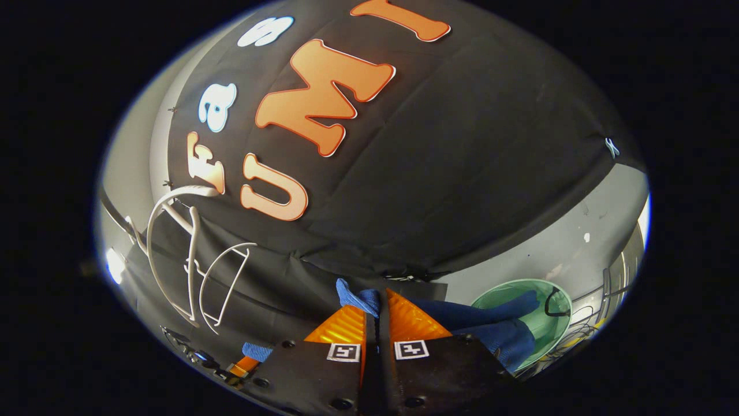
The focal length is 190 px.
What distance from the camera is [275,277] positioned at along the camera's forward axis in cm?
82.9

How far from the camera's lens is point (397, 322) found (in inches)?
3.41

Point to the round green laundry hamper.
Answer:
(551, 315)

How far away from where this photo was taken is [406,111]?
0.444 m

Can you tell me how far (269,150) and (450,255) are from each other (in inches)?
43.72

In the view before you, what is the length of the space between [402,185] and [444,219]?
0.942 ft

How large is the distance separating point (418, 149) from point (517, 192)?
1.679 ft

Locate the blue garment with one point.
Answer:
(496,326)

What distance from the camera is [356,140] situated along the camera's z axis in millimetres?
518

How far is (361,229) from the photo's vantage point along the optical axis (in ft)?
2.727

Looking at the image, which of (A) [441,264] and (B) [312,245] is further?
(A) [441,264]

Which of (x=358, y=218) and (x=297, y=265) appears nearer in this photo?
(x=358, y=218)

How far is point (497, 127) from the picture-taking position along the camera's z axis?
432mm

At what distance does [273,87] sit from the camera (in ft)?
1.248

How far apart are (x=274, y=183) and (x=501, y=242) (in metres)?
1.230

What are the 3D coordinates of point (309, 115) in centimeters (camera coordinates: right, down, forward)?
(-17.9, -32.1, 45.5)

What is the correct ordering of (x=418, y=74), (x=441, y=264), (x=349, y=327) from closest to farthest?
(x=349, y=327) < (x=418, y=74) < (x=441, y=264)

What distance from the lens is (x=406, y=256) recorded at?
1.015m

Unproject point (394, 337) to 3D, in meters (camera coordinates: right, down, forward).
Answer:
(0.011, 0.070, 0.072)
